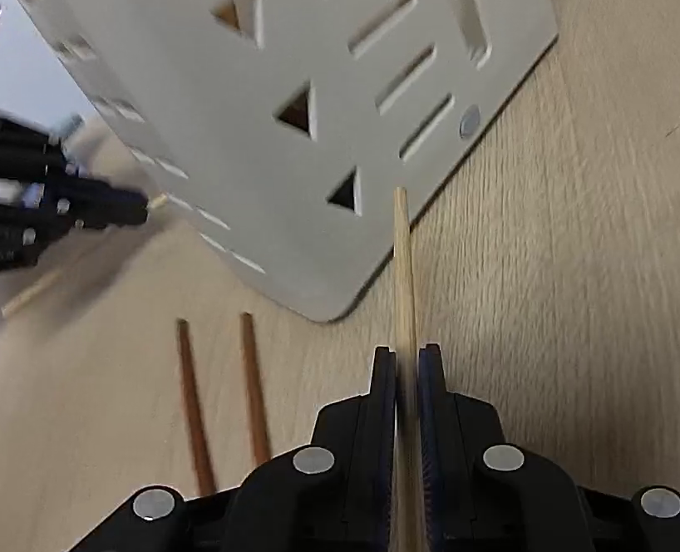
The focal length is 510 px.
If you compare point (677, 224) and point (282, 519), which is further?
point (677, 224)

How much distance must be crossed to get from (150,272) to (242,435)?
0.13 metres

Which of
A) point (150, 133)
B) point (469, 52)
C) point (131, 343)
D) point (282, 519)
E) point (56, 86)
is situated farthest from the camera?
point (56, 86)

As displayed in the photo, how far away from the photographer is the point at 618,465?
11.9 cm

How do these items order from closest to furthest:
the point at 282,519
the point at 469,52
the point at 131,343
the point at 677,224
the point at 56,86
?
the point at 282,519 → the point at 677,224 → the point at 469,52 → the point at 131,343 → the point at 56,86

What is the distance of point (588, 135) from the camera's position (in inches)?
7.70

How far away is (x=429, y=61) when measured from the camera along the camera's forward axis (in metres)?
0.17

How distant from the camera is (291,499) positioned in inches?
2.83

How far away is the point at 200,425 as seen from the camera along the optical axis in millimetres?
193

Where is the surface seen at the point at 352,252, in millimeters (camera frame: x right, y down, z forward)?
(4, -8, 178)

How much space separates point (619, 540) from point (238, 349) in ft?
0.56

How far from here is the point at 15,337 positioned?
1.014 feet

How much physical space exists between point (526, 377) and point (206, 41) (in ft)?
0.44

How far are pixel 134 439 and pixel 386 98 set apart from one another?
17.5 centimetres

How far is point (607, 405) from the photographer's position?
0.13 metres

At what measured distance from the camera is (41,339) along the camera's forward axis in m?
0.29

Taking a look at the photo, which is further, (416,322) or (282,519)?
(416,322)

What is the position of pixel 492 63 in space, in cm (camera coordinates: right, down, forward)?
(6.5, -9.3, 20.1)

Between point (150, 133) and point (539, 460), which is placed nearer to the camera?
point (539, 460)

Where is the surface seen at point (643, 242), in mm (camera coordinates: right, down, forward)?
(106, -11, 155)

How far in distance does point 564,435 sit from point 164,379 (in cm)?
16.7

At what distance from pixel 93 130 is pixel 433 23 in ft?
1.47

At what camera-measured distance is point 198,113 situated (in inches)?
4.81
